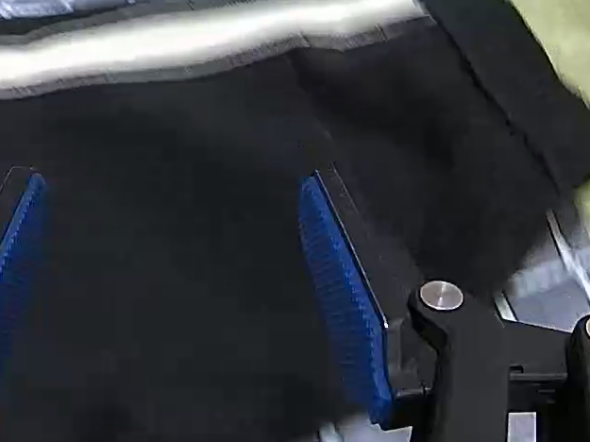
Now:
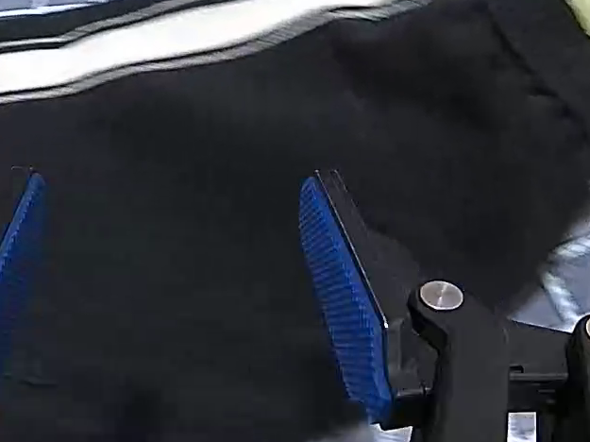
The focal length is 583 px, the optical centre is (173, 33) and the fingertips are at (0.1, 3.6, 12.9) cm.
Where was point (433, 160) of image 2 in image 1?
[396, 185]
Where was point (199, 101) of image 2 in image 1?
[163, 115]
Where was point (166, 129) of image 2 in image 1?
[127, 140]
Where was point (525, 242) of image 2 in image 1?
[480, 270]
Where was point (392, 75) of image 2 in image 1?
[358, 104]
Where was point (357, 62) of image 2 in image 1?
[323, 91]
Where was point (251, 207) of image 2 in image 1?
[211, 224]
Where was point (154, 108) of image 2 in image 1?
[118, 116]
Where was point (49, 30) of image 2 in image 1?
[15, 30]
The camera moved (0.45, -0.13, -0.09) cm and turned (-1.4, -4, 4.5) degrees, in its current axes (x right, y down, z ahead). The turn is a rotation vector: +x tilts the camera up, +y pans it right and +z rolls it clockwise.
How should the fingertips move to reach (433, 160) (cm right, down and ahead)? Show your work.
Match in image 1: (396, 185)
Lens distortion: too large to triangulate
Estimated depth ≈ 21.9 cm
Right of the camera ≈ 10.7 cm
Down from the camera ≈ 5.2 cm
Offset = (right, down, depth) - fingertips = (10.7, 5.2, 21.9) - (0.1, 3.6, 12.9) = (10.6, 1.6, 9.0) cm
Is that point where the fingertips would close? no
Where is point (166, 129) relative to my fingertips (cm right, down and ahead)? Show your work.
Match in image 1: (127, 140)
Lens distortion: too large to triangulate
Estimated depth ≈ 27.2 cm
Right of the camera = (x - centre x) × depth / focal length = (166 - 173) × 27.2 / 583 = -0.3 cm
Down from the camera = (y - centre y) × depth / focal length = (129 - 33) × 27.2 / 583 = 4.5 cm
Offset = (right, down, depth) - fingertips = (-0.3, 4.5, 27.2) - (0.1, 3.6, 12.9) = (-0.4, 0.9, 14.3) cm
Is that point where the fingertips would close? no
